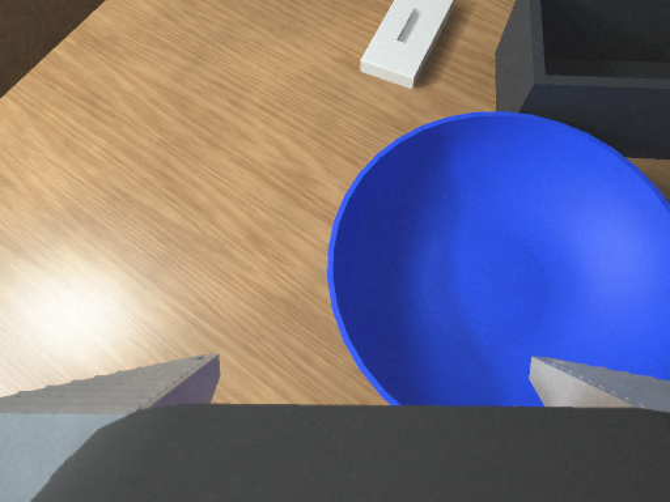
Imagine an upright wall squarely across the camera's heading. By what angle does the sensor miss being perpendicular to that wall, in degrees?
19

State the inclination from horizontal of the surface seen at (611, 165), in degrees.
69

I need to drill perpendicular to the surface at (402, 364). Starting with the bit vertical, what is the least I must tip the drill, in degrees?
43

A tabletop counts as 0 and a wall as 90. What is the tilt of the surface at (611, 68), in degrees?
0

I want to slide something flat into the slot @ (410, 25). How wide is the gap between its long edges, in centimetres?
0.7

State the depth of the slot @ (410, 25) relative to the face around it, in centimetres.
0.4

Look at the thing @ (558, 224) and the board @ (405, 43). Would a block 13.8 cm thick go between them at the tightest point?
No.

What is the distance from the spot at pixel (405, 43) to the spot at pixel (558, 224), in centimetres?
16.4

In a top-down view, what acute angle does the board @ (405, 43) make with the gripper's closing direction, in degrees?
65

